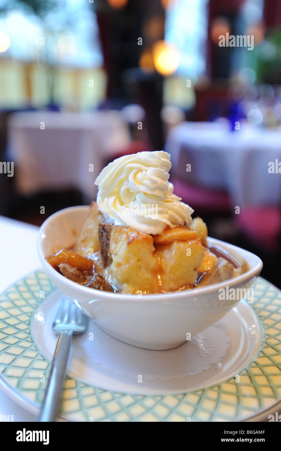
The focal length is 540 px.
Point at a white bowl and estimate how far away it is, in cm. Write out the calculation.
Pixel: (144, 309)
Edge pixels: (41, 260), (220, 318)
Apparent size = sqrt((220 - 41)**2 + (318 - 260)**2) = 188 px
Real size ~ 11.6 cm
Depth = focal length * real size / apparent size = 540 * 11.6 / 188 = 33.3 cm
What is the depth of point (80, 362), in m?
0.34
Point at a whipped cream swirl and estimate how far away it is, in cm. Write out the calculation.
Pixel: (141, 194)
Edge pixels: (103, 169), (190, 224)
Apparent size = sqrt((190 - 103)**2 + (224 - 169)**2) = 103 px
Real size ~ 7.5 cm
Depth = focal length * real size / apparent size = 540 * 7.5 / 103 = 39.3 cm
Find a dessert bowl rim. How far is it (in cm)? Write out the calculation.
Pixel: (151, 295)
Edge pixels: (40, 261), (255, 275)
Apparent size = sqrt((255 - 40)**2 + (275 - 261)**2) = 215 px
Real size ~ 12.9 cm
Depth = focal length * real size / apparent size = 540 * 12.9 / 215 = 32.4 cm
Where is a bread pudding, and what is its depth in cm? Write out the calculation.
Pixel: (142, 235)
Edge pixels: (89, 214), (243, 271)
Apparent size = sqrt((243 - 89)**2 + (271 - 214)**2) = 164 px
Real size ~ 11.5 cm
Depth = focal length * real size / apparent size = 540 * 11.5 / 164 = 37.9 cm
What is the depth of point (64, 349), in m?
0.35
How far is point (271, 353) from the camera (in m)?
0.36
